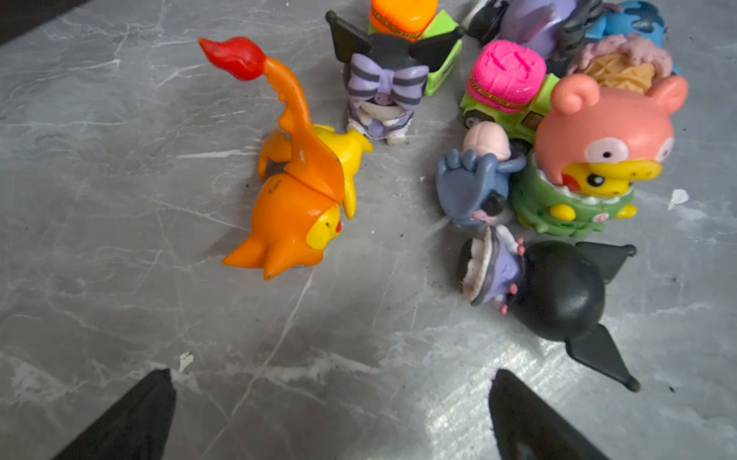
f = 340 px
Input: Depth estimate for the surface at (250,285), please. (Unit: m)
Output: Around 0.16 metres
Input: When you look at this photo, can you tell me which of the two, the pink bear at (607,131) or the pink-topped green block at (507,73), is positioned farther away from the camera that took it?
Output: The pink-topped green block
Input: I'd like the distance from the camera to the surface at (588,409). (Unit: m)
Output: Around 0.17 metres
